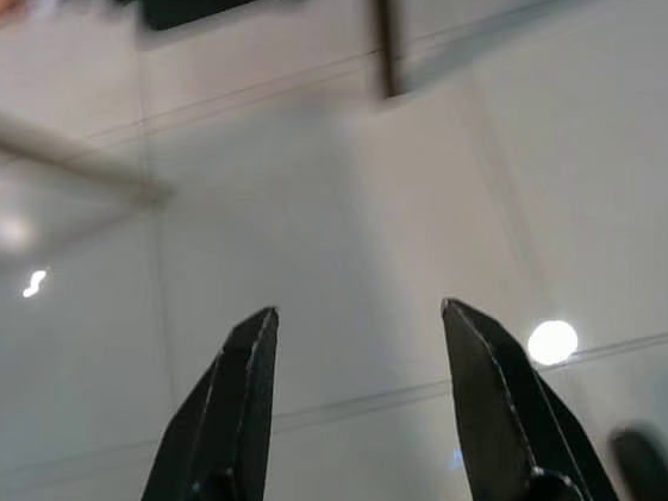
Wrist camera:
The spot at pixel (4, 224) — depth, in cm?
87.9 cm, roughly.

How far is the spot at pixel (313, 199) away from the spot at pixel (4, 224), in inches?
Close to 23.1 in.

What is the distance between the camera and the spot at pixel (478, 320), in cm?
9.6 cm from the camera.

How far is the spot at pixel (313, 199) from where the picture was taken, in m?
Roughly 0.799 m.

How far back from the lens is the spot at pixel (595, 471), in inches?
2.6 in or so.

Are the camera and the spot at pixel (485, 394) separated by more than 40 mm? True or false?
true

